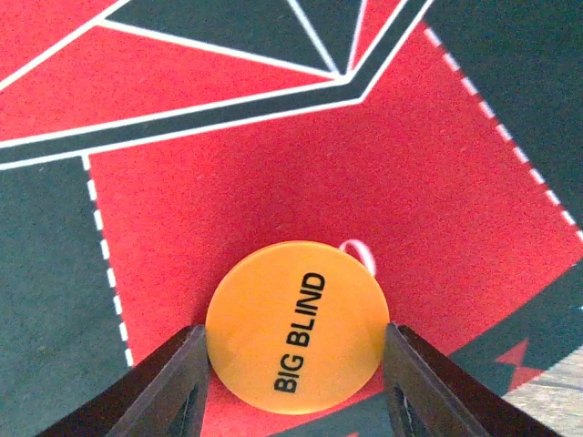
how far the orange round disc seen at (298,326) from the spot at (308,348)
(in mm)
~6 millimetres
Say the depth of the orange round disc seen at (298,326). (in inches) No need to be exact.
~3 inches
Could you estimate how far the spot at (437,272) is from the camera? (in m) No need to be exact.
~0.10 metres
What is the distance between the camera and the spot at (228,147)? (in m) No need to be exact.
~0.09 metres
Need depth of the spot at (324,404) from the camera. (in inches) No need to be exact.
~4 inches
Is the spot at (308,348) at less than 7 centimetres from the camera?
No
